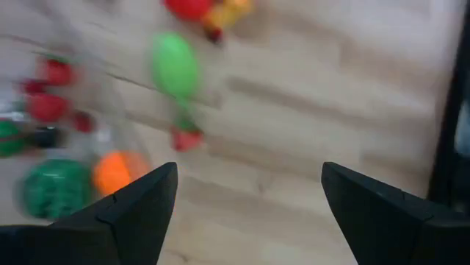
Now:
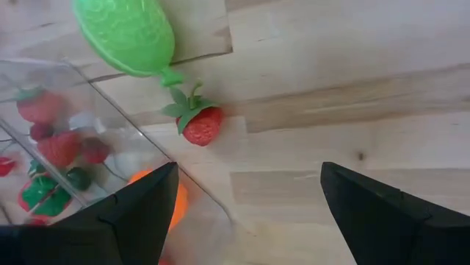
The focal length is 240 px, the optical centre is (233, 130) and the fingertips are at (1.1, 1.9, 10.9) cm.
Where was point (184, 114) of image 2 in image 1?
[177, 127]
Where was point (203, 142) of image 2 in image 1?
[179, 149]
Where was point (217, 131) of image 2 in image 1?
[191, 146]
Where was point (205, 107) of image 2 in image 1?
[194, 129]
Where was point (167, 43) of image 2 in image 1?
[195, 85]
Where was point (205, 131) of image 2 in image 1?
[184, 143]
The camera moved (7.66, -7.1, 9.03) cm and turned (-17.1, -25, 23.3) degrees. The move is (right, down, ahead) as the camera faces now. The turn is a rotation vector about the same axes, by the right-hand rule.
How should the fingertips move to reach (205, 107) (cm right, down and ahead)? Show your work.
Same point in image 1: (194, 129)
Lens distortion: small
With the camera's turn undone = (194, 129) rotated by (17.1, 25, -23.3) degrees = (287, 50)
Parallax in x = 287 − 205 = 82 px
Pixels from centre = 287 − 233 = 54 px
Depth = (focal length × move right − pixels from centre × move ahead) ÷ parallax = (240 × 7.66 − 54 × 9.03) ÷ 82 = (1838.4 − 487.62) ÷ 82 = 1350.78 ÷ 82 = 16.5 cm
Right of the camera = (x − centre x) × depth ÷ focal length = (205 − 233) × 16.5 ÷ 240 = -1.9 cm
Down from the camera = (y − centre y) × depth ÷ focal length = (107 − 130) × 16.5 ÷ 240 = -1.6 cm
Offset = (right, down, depth) − fingertips = (-1.9, -1.6, 16.5) − (1.1, 1.9, 10.9) = (-3.0, -3.5, 5.6) cm
Would the fingertips close on that exact spot? no
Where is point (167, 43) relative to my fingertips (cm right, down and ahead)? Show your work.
Same point in image 1: (195, 85)
Lens distortion: small
With the camera's turn undone = (195, 85) rotated by (17.1, 25, -23.3) degrees = (268, 3)
Parallax in x = 268 − 167 = 101 px
Pixels from centre = 268 − 233 = 35 px
Depth = (focal length × move right − pixels from centre × move ahead) ÷ parallax = (240 × 7.66 − 35 × 9.03) ÷ 101 = (1838.4 − 316.05) ÷ 101 = 1522.35 ÷ 101 = 15.1 cm
Right of the camera = (x − centre x) × depth ÷ focal length = (167 − 233) × 15.1 ÷ 240 = -4.2 cm
Down from the camera = (y − centre y) × depth ÷ focal length = (43 − 130) × 15.1 ÷ 240 = -5.5 cm
Offset = (right, down, depth) − fingertips = (-4.2, -5.5, 15.1) − (1.1, 1.9, 10.9) = (-5.3, -7.4, 4.2) cm
Would the fingertips close on that exact spot? no
